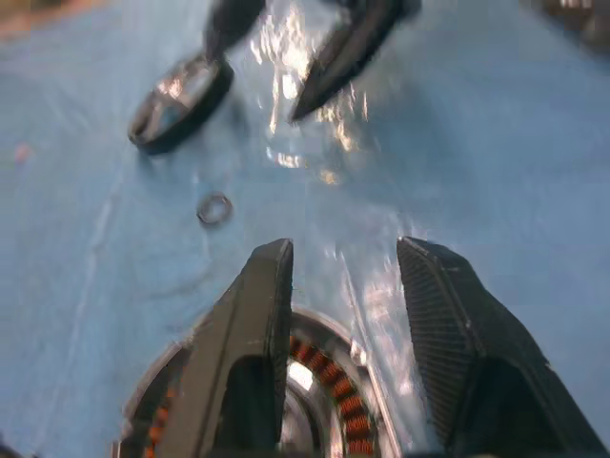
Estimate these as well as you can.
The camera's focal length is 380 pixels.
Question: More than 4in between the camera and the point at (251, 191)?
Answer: Yes.

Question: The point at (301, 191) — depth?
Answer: 7.6in.

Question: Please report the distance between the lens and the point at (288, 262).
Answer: 3.6in.

